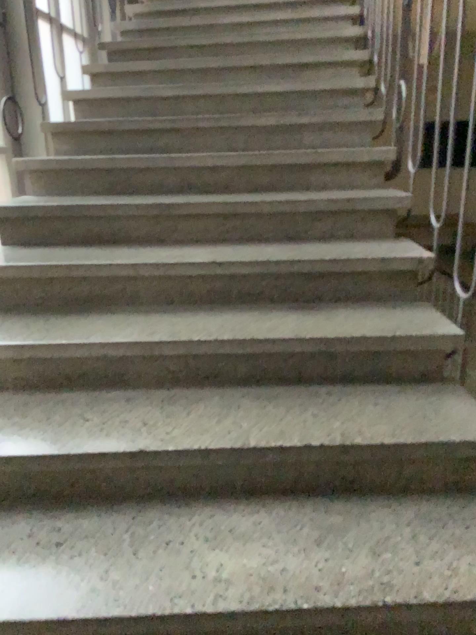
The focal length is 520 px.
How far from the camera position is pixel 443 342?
1471 millimetres

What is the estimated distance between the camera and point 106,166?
2.29 metres

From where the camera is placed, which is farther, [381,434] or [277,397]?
[277,397]

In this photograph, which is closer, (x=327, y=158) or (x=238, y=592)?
(x=238, y=592)

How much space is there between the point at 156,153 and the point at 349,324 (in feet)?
4.43

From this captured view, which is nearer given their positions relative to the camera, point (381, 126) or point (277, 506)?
point (277, 506)

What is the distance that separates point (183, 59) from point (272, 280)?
1954mm

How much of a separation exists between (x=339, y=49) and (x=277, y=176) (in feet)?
4.26

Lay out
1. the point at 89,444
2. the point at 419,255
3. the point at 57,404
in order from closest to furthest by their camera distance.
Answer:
the point at 89,444 → the point at 57,404 → the point at 419,255

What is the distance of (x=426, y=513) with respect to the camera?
3.95 ft

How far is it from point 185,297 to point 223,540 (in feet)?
2.75

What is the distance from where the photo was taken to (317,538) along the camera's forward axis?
114 cm

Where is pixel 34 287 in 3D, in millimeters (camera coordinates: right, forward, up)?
(-687, 1758, 77)

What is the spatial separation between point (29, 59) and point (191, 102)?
0.78 meters

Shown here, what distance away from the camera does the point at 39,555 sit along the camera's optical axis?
3.65 ft

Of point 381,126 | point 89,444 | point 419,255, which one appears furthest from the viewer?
point 381,126

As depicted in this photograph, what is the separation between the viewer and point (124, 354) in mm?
1470

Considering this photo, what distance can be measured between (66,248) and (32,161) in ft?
1.82

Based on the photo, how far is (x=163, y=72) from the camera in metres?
2.94

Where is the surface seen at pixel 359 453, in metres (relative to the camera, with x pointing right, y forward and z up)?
(0.29, 1.23, -0.34)

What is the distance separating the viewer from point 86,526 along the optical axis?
1197mm

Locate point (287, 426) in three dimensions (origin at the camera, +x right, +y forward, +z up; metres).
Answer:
(0.13, 1.29, -0.29)

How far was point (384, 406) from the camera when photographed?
4.52 ft
